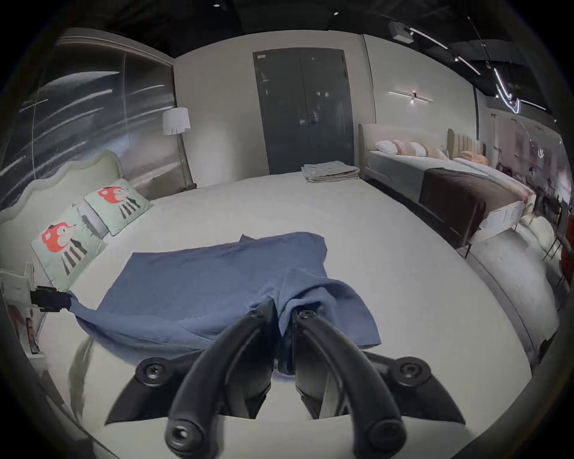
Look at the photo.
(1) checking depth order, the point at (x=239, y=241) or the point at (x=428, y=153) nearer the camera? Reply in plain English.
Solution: The point at (x=239, y=241) sits closer.
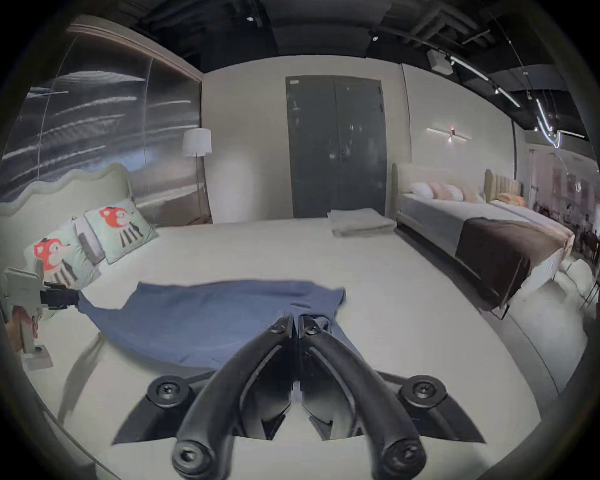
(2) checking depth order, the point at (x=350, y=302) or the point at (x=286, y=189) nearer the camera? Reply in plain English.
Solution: The point at (x=350, y=302) sits closer.
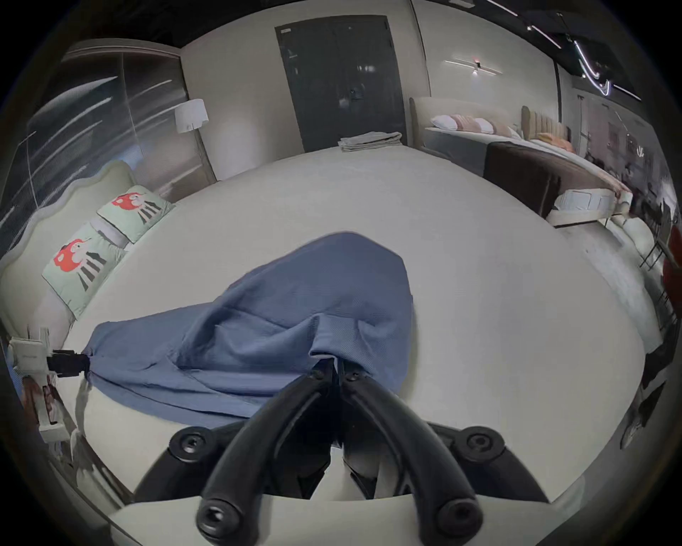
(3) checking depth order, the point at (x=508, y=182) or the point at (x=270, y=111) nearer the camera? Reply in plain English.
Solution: The point at (x=508, y=182) sits closer.
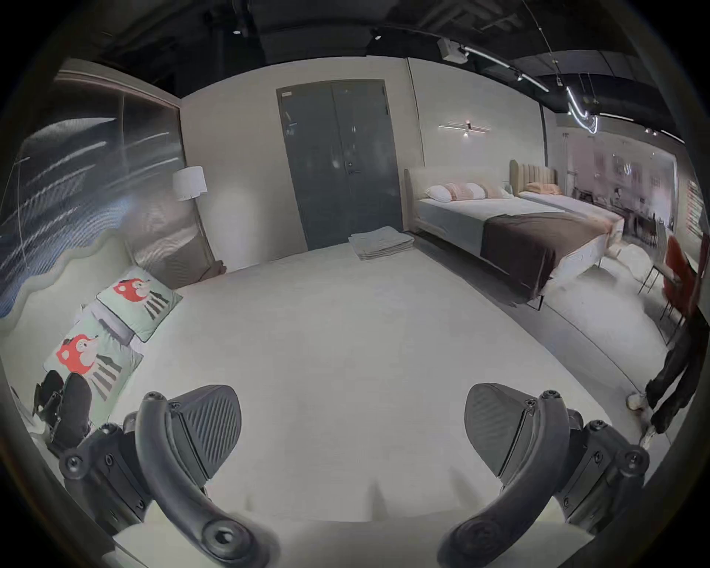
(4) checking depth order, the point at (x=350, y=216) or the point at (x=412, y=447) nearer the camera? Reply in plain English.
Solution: The point at (x=412, y=447) sits closer.
